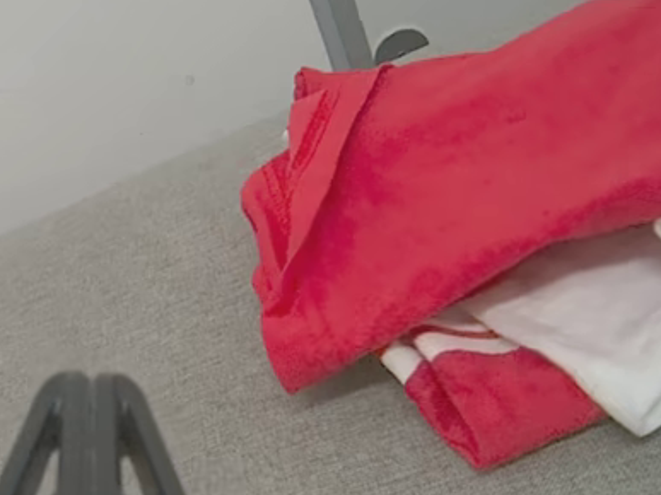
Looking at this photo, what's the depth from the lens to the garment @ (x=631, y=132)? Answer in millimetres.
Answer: ~261 mm
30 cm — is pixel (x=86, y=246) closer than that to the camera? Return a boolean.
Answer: false
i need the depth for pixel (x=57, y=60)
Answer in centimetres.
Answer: ~56.5 cm
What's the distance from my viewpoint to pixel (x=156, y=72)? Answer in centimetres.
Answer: ~59.3 cm
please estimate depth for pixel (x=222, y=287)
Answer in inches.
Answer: ~12.0 in
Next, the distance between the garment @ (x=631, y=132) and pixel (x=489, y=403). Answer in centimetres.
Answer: ~8.8 cm
